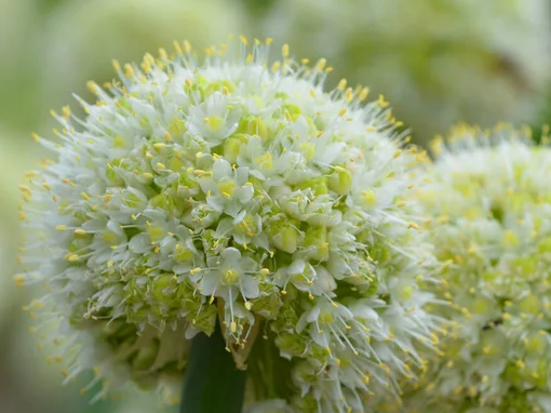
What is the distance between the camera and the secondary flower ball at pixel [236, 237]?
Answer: 214 mm
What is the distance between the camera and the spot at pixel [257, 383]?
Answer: 234 mm
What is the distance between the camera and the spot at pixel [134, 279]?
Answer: 215 mm
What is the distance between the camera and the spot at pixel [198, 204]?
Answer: 214 mm
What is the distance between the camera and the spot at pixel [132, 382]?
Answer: 237 mm
